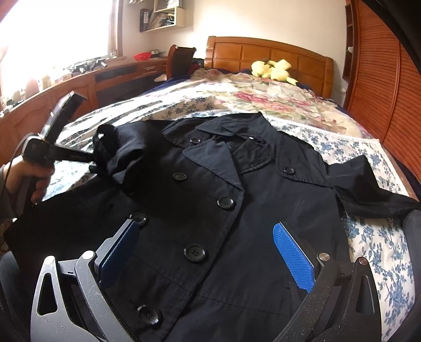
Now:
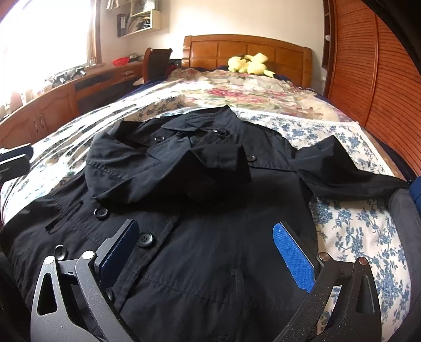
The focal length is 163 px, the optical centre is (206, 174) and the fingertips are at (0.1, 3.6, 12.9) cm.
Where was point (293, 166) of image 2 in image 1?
[330, 183]
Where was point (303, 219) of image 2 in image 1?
[339, 234]
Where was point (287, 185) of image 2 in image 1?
[324, 200]
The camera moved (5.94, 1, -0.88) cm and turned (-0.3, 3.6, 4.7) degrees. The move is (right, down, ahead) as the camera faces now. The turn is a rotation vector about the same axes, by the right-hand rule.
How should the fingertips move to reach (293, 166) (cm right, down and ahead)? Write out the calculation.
Same point in image 1: (330, 183)
Lens distortion: too large to triangulate
Depth by eye ≈ 26.3 cm
Right of the camera ≈ 15.8 cm
Down from the camera ≈ -1.4 cm
Offset = (right, down, depth) - fingertips = (15.8, -1.4, 26.3) - (0.1, 3.6, 12.9) = (15.7, -5.0, 13.4) cm
Between the fingers? no
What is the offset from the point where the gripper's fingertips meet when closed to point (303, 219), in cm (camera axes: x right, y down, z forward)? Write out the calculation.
Same point in image 1: (339, 234)
Lens distortion: too large to triangulate
Depth by eye ≈ 18.5 cm
Right of the camera ≈ 13.1 cm
Down from the camera ≈ 6.1 cm
Offset = (right, down, depth) - fingertips = (13.1, 6.1, 18.5) - (0.1, 3.6, 12.9) = (13.0, 2.5, 5.6) cm
Between the fingers? no
